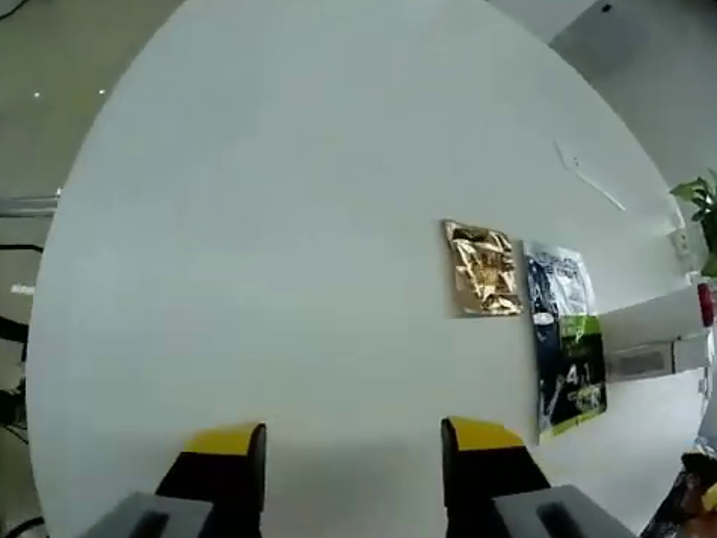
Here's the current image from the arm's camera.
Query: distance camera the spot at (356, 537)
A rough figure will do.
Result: 123mm
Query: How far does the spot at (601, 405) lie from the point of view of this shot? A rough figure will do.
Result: 207mm
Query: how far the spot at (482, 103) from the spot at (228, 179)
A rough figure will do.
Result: 272mm
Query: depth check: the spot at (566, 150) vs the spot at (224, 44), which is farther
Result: the spot at (566, 150)
